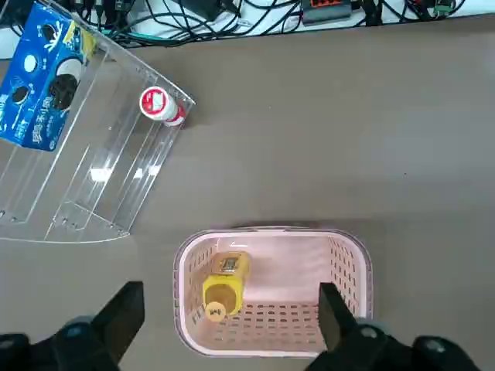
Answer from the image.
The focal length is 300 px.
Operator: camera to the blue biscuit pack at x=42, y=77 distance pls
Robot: 37.8cm
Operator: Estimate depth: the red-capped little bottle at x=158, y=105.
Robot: 50.7cm
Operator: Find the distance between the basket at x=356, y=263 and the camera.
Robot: 45.8cm
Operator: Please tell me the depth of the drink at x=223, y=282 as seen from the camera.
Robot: 45.3cm
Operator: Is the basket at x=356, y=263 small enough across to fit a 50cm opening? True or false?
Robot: True
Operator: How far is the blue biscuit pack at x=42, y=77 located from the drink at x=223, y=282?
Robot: 36.8cm
